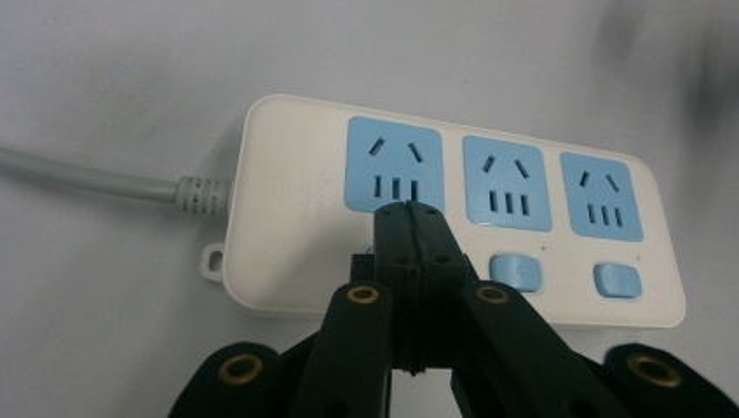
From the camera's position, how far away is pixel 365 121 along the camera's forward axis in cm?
13.1

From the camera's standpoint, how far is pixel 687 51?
240 mm

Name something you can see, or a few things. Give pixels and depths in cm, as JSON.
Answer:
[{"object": "strip", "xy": [286, 218], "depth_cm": 11.5}]

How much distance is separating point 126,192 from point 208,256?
0.032 metres

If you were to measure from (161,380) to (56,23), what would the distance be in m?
0.141

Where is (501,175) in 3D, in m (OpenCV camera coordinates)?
(0.048, -0.013, 0.138)

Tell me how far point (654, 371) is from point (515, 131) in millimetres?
145

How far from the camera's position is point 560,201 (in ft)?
0.462

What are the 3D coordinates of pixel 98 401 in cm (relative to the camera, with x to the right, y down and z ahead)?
(-8.1, 5.8, 11.3)

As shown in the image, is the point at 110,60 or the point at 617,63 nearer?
the point at 110,60

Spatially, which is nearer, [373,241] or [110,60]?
[373,241]

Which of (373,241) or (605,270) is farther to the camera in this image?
(605,270)

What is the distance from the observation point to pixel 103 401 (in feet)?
0.370

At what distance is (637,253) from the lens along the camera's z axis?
142mm

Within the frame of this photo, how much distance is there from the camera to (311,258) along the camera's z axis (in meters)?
0.113

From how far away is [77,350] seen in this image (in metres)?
0.115

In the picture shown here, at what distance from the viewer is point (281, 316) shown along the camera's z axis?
0.369 feet

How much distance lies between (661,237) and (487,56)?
116 mm
